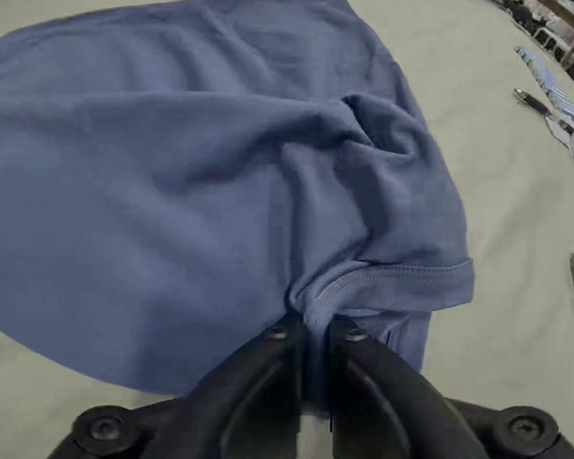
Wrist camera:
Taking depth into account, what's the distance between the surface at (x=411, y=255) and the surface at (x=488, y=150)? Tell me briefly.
About 13.4cm.
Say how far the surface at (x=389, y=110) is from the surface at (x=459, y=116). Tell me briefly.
9.2cm or so.
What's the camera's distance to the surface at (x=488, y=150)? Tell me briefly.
About 17.6cm from the camera.
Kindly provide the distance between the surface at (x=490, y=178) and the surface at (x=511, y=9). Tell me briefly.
542.8cm or so.
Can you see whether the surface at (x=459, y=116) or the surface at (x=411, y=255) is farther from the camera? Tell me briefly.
I think the surface at (x=459, y=116).
